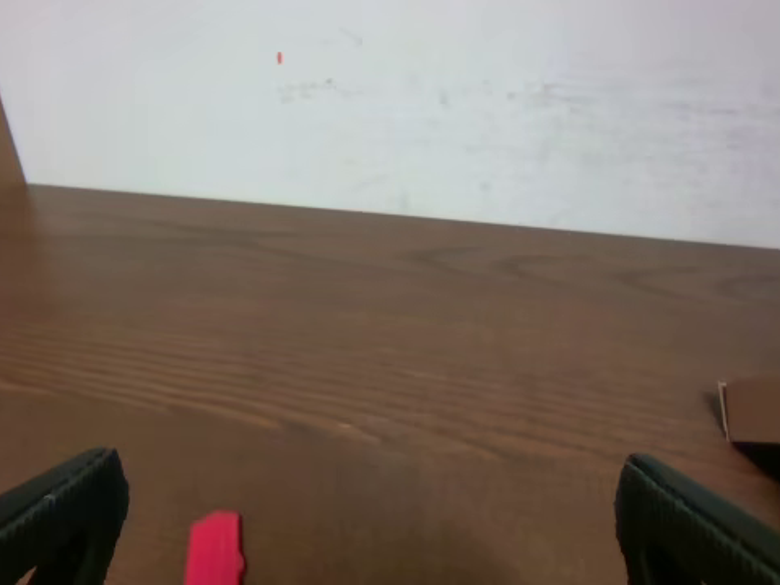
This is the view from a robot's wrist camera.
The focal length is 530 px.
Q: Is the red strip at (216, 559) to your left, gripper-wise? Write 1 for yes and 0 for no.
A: 1
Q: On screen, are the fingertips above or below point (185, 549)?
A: above
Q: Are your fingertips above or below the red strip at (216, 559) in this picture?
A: above
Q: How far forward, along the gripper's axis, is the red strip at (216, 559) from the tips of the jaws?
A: 96 mm
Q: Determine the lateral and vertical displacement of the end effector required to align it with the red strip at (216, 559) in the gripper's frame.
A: left: 70 mm, down: 150 mm
